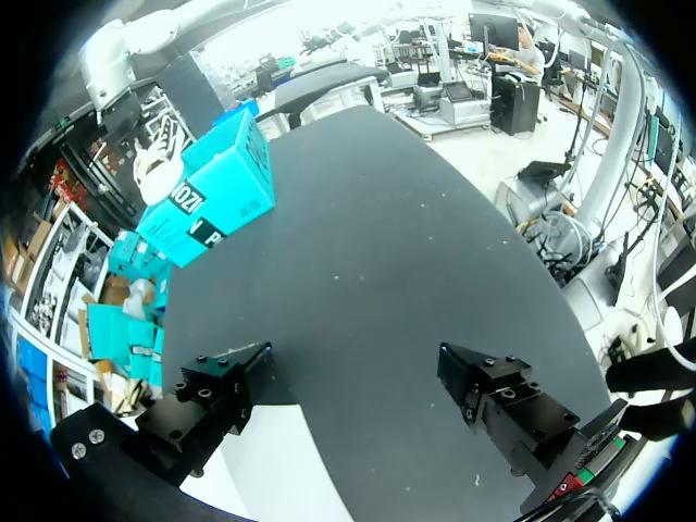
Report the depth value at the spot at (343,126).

570 mm

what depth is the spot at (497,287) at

245 mm

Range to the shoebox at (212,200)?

358 mm

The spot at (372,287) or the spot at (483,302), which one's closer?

the spot at (483,302)

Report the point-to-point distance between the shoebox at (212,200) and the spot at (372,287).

335 mm

